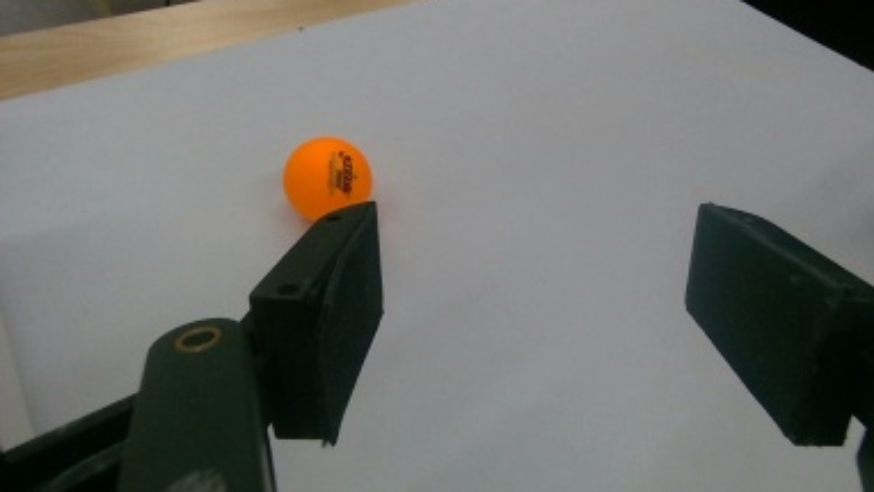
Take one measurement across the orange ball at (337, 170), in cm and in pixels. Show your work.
True size ~ 3.9 cm
Edges: (284, 190), (367, 159)
Size in the image = sqrt((367 - 284)**2 + (190 - 159)**2) = 89 px
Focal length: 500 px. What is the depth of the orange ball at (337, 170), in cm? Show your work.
Distance = focal length * true size / size in the image = 500 * 3.9 / 89 = 21.9 cm
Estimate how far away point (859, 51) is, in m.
0.617
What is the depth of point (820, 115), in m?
0.370
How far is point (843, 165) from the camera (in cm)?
33.4
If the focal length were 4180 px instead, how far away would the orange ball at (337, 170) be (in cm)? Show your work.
Distance = focal length * true size / size in the image = 4180 * 3.9 / 89 = 183.2 cm
